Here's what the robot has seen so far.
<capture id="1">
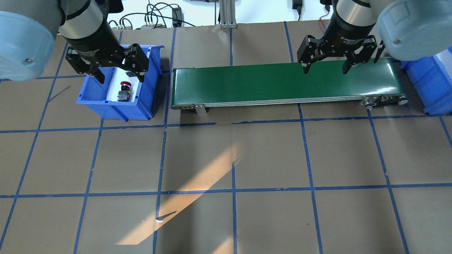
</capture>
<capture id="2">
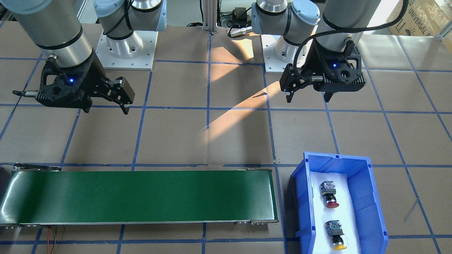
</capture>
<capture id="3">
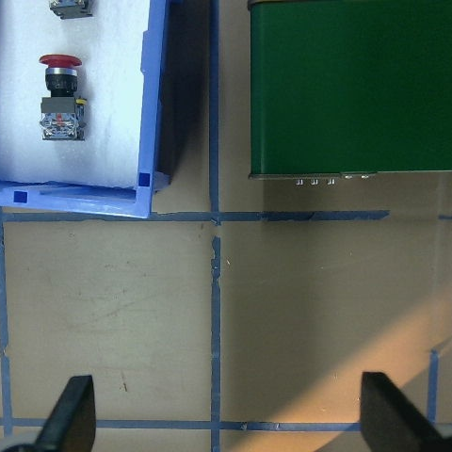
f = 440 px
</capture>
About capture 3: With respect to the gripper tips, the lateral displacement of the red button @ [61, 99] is 134 millimeters to the left.
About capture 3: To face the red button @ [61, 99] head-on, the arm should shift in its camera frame up.
